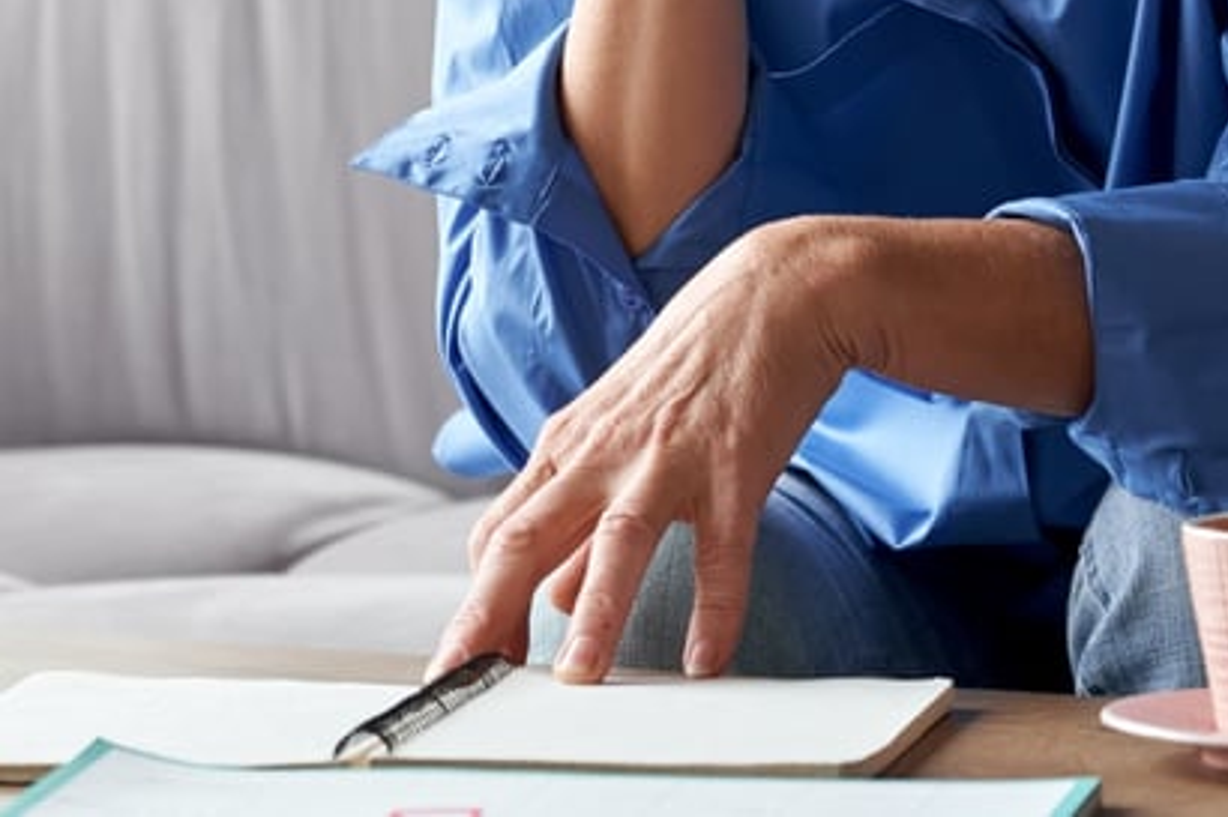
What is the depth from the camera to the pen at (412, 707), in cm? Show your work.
Edge pixels: (334, 762), (507, 659)
True size across the line of sight ≈ 7.9 cm
Size in pixels = √((507 - 334)² + (762 - 659)²) = 201 px
Focal length ≈ 8010 px
Distance from the camera = focal length × true size / size in pixels = 8010 × 7.9 / 201 = 314.8 cm
